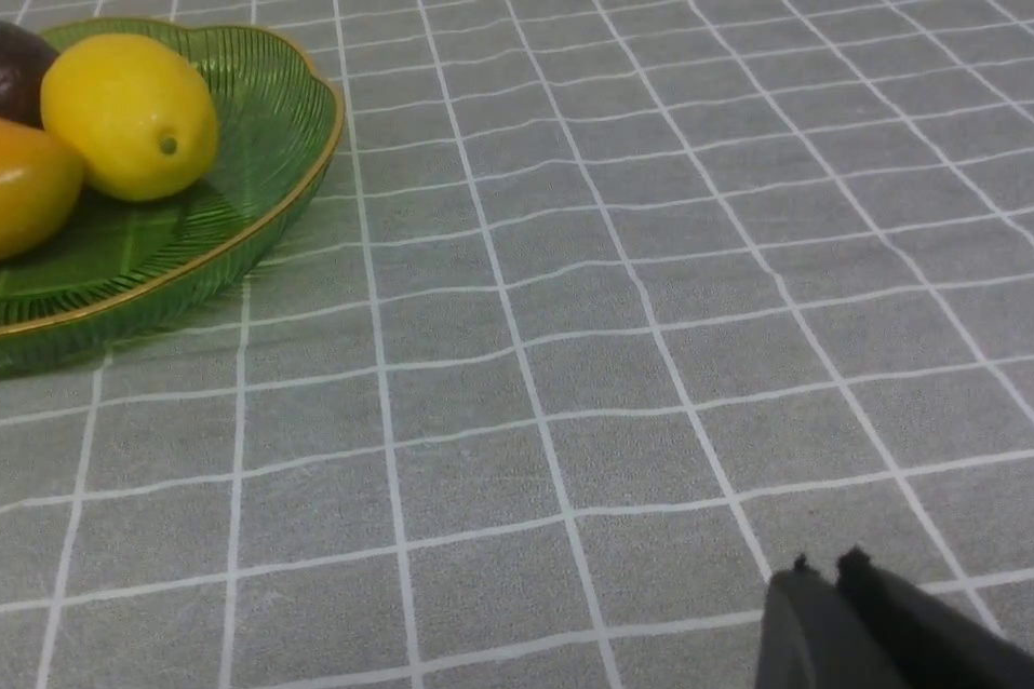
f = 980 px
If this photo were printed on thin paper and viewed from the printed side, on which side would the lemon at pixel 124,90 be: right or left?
left
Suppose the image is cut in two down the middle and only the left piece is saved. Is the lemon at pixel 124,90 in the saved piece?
yes
